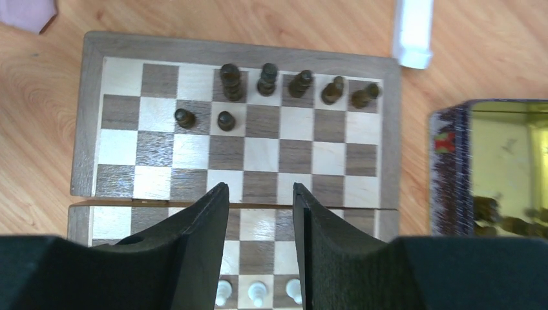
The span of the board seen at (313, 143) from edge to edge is 0.141 m.
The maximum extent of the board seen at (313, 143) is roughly 0.286 m.
